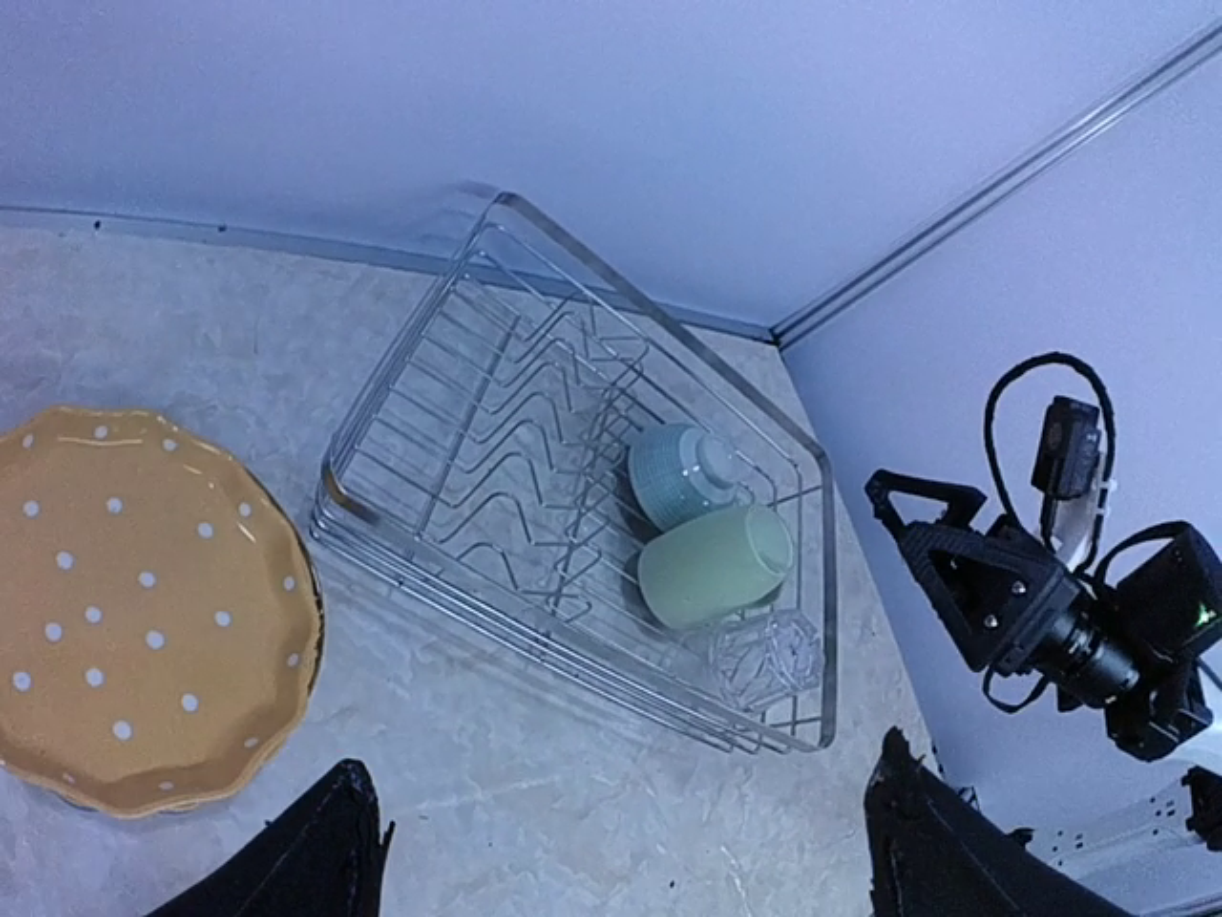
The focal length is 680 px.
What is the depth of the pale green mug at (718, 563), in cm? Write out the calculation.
True size ≈ 12.0 cm
Edges: (644, 595), (788, 533)
Size in the image = √((788 − 644)² + (595 − 533)²) = 157 px
Distance from the camera = focal length × true size ÷ size in the image = 680 × 12.0 ÷ 157 = 52.0 cm
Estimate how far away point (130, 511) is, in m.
0.267
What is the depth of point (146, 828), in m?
0.247
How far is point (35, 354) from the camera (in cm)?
30.3
